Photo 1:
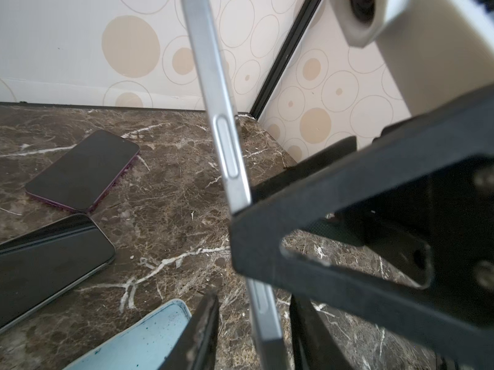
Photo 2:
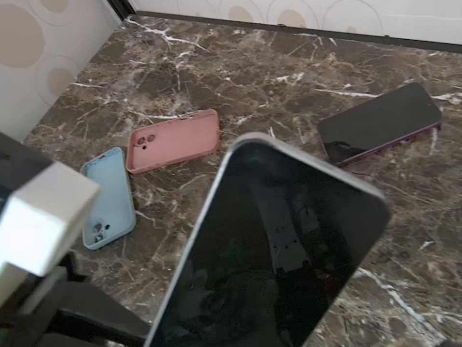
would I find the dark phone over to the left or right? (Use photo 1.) Left.
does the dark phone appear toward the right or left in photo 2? Right.
